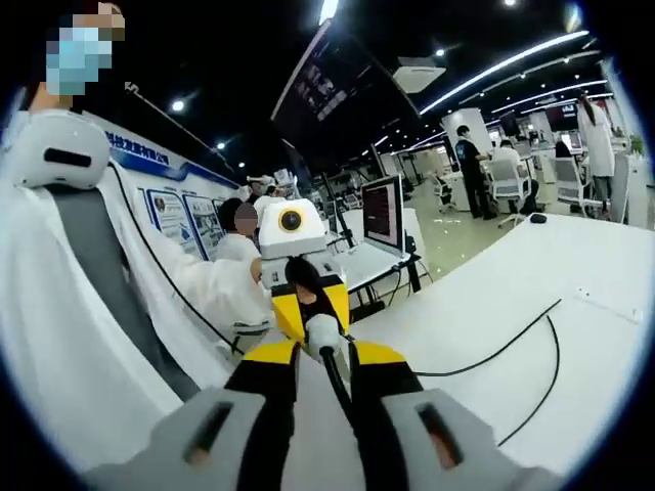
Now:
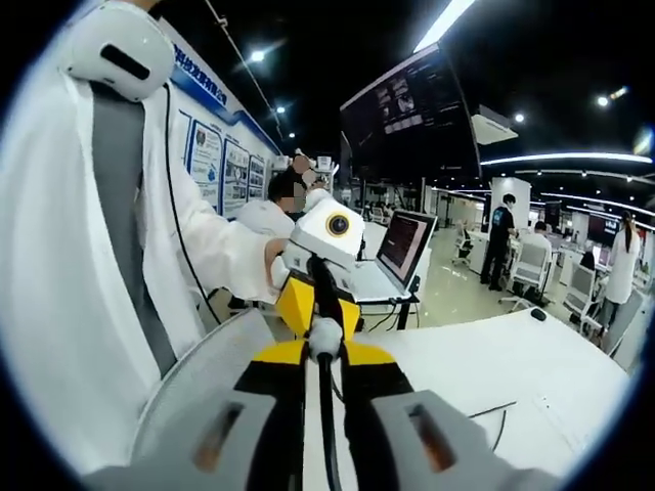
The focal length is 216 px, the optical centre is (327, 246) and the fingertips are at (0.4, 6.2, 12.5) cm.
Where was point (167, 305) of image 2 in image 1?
[189, 360]
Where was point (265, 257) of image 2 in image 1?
[254, 279]
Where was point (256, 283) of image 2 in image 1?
[257, 303]
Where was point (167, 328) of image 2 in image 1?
[195, 380]
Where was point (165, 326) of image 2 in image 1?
[193, 378]
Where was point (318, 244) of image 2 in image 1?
[286, 247]
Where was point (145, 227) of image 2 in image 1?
[144, 295]
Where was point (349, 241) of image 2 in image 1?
[310, 229]
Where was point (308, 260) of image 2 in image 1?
[285, 267]
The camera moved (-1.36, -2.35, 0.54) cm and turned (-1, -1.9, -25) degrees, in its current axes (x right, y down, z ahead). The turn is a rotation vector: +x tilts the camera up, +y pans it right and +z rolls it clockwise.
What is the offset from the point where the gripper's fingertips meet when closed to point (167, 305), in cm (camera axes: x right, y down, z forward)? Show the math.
Same point in image 1: (189, 360)
Lens distortion: too large to triangulate
Depth by eye ≈ 20.1 cm
Right of the camera ≈ -19.3 cm
Down from the camera ≈ 7.1 cm
From the fingertips = (right, down, depth) - fingertips = (-19.3, 7.1, 20.1) - (0.4, 6.2, 12.5) = (-19.7, 0.9, 7.6) cm
Is that point where the fingertips would close? no
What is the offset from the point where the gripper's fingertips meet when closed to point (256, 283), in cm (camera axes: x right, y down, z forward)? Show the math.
Same point in image 1: (257, 303)
Lens distortion: small
Corrected for the turn = (257, 303) rotated by (1, 1.9, 25) degrees = (248, 266)
Parallax in y = 266 - 283 = -17 px
Pixels from centre = 266 - 246 = 20 px
Depth = (focal length × move down - pixels from centre × move ahead) / parallax = (216 × (-2.35) - 20 × 0.54) / (-17) = (-507.6 - 10.8) / (-17) = -518.4 / (-17) = 30.5 cm
Right of the camera ≈ -10.5 cm
Down from the camera ≈ 5.5 cm
From the fingertips = (right, down, depth) - fingertips = (-10.5, 5.5, 30.5) - (0.4, 6.2, 12.5) = (-10.9, -0.7, 18.0) cm
Is that point where the fingertips would close? no
